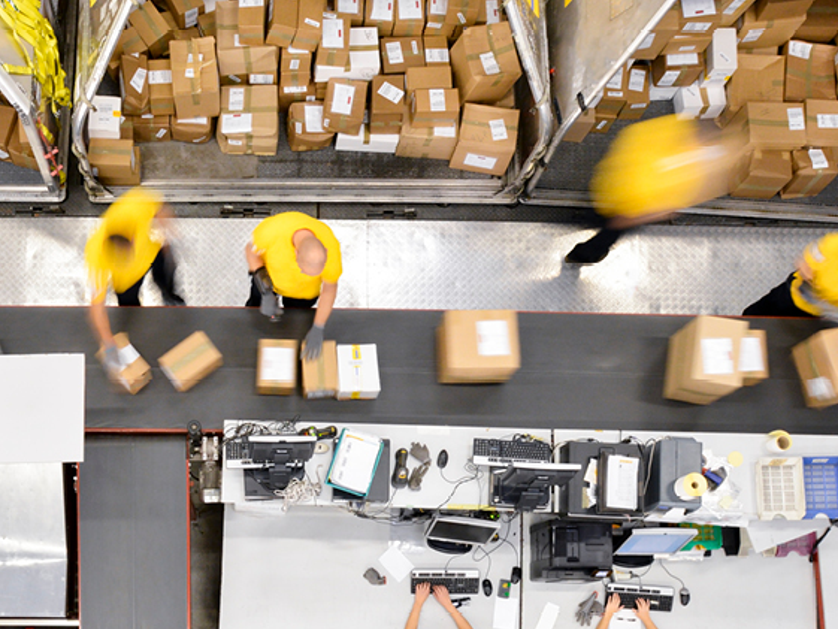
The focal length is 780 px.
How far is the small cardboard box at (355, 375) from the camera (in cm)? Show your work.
Edges: (358, 344), (358, 398)
Physical size ≈ 30.5 cm
Size in the image = 398 − 344 = 54 px
Distance from the camera = focal length × physical size ÷ size in the image = 780 × 30.5 ÷ 54 = 440.6 cm
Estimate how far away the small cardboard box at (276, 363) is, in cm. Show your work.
Edges: (276, 339), (276, 395)
Physical size ≈ 31.0 cm
Size in the image = 395 − 339 = 56 px
Distance from the camera = focal length × physical size ÷ size in the image = 780 × 31.0 ÷ 56 = 431.8 cm
